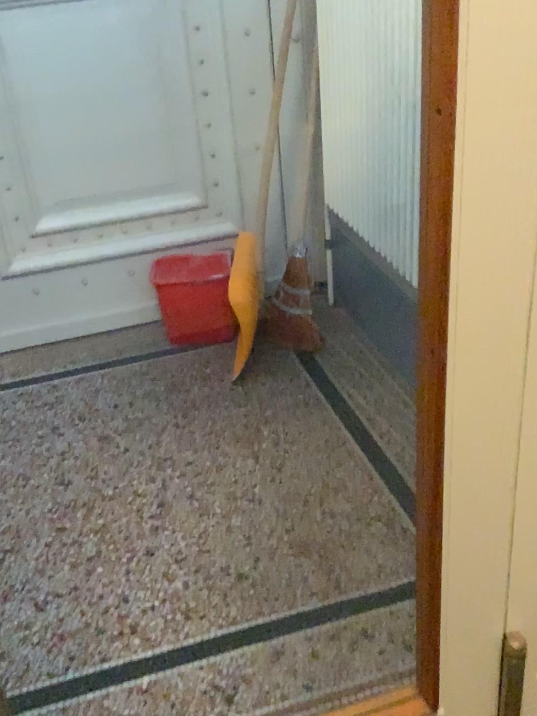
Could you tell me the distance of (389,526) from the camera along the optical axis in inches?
87.2

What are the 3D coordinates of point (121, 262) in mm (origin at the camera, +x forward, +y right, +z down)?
(3193, -531, -342)

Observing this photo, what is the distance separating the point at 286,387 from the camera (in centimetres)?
290

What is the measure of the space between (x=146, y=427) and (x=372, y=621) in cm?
106

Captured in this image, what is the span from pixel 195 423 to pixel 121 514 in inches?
18.3

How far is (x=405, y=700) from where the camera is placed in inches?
48.8

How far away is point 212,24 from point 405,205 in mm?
976

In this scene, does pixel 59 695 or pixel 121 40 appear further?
pixel 121 40

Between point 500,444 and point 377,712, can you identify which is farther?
point 377,712

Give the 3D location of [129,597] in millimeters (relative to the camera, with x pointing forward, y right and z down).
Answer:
(2071, -330, 569)

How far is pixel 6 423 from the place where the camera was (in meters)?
2.80

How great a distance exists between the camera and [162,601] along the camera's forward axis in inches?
80.8

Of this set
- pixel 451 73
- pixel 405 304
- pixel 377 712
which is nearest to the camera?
pixel 451 73

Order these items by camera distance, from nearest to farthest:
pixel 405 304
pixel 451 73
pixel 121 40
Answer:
pixel 451 73
pixel 405 304
pixel 121 40

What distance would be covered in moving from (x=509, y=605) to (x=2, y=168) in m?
2.19

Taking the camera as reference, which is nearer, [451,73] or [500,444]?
[451,73]

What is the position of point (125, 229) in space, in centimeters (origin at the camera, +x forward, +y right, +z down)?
(312, -50, -45)

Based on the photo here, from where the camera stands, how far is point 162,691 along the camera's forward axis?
1811 mm

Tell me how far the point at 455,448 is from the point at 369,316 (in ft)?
6.62

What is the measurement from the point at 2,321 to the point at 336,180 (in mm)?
1239

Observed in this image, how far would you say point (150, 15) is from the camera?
2902mm

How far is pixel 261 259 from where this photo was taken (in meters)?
3.37

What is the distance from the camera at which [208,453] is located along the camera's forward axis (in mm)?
2578
